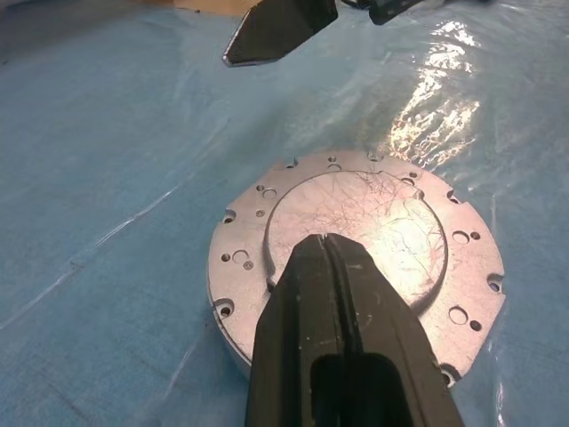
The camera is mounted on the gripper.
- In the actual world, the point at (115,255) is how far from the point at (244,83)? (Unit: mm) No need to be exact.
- ~191 millimetres
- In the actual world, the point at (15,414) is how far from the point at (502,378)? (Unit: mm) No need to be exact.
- ~160 millimetres
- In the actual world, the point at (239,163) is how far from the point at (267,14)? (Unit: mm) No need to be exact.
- ~81 millimetres
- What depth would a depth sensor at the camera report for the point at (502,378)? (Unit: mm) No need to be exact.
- ~118 millimetres
